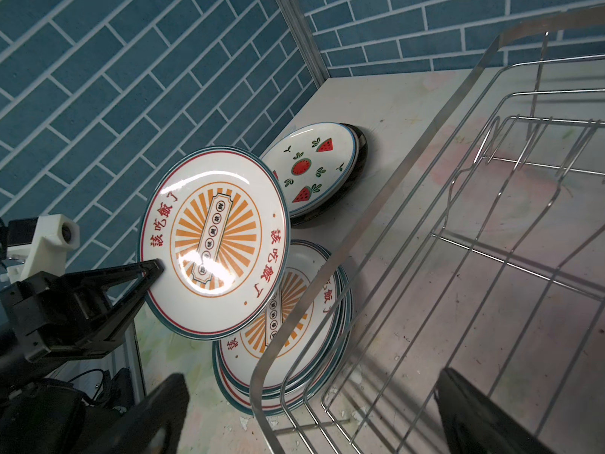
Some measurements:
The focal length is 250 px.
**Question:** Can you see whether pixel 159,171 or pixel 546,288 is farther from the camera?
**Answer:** pixel 159,171

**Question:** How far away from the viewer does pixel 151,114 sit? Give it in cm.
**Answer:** 54.0

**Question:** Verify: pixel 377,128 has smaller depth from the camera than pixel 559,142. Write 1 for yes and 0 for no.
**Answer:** 0

